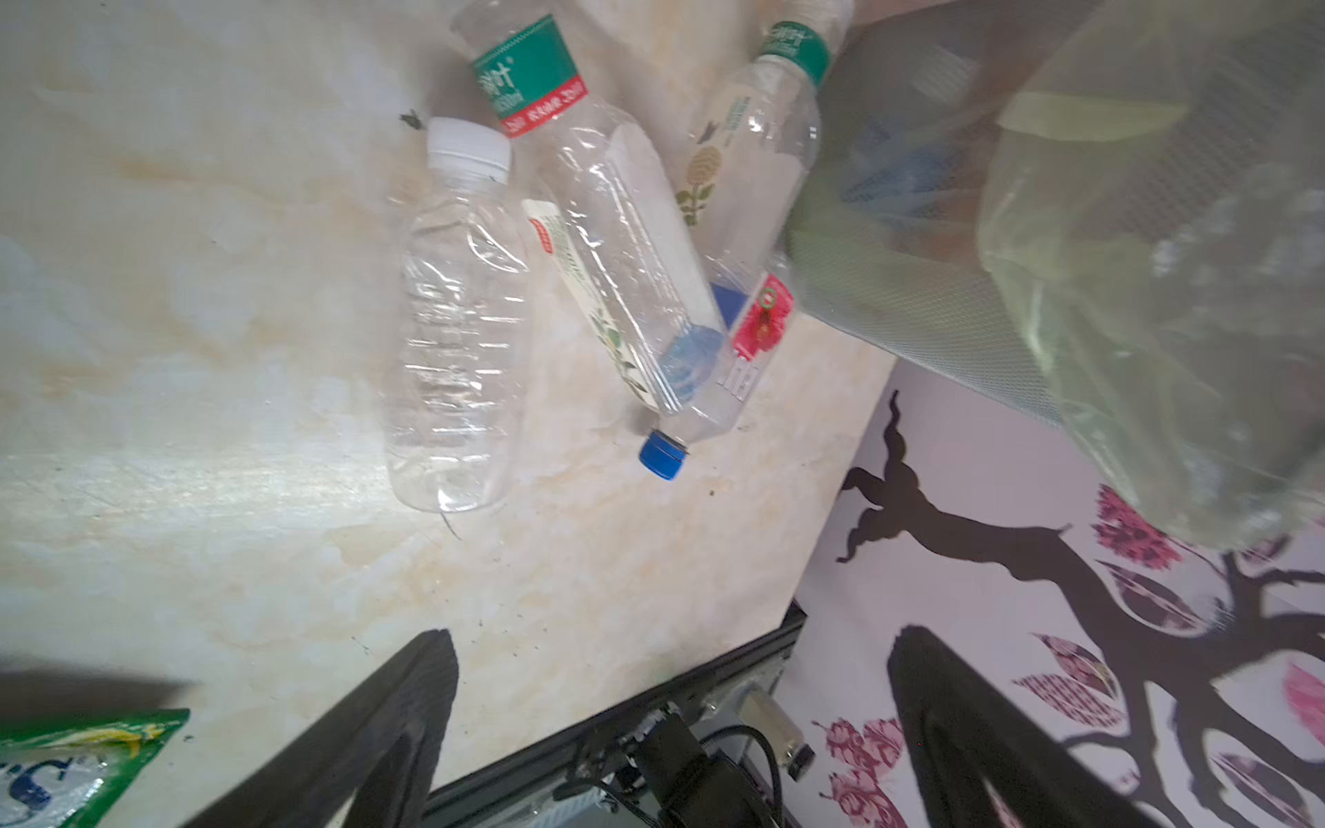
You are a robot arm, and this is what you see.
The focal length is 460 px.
Before I go further, how long is the bottle at x=457, y=395?
(A) 59.6 centimetres (B) 19.0 centimetres (C) 10.8 centimetres (D) 33.7 centimetres
=> (B)
How far should the jaws open to grab the bottle at x=457, y=395?
(A) 11.7 centimetres (B) 6.1 centimetres (C) 22.1 centimetres (D) 3.2 centimetres
=> (B)
Give me the range from the camera to the bottle at x=457, y=395.
(A) 24.8 centimetres (B) 11.7 centimetres (C) 17.0 centimetres
=> (A)
